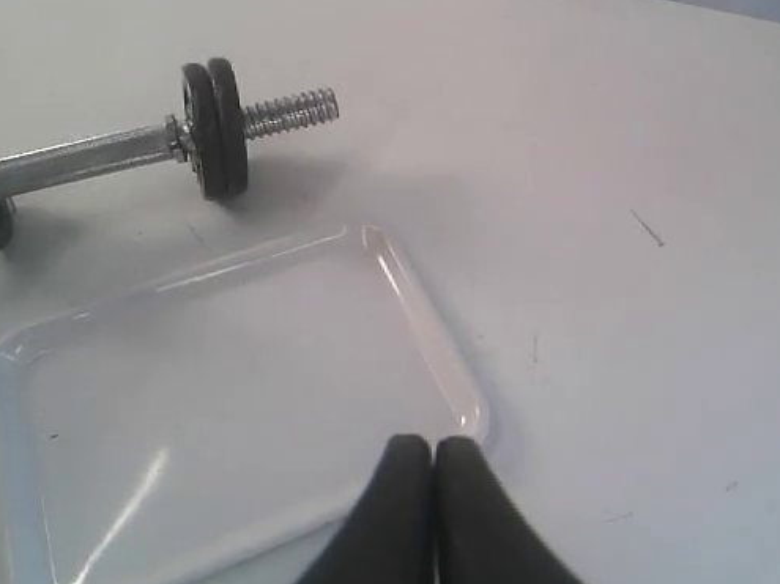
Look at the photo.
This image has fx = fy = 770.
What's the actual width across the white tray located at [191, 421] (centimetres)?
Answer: Around 26.6 cm, I'd say.
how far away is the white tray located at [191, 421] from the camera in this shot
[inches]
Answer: 18.0 in from the camera.
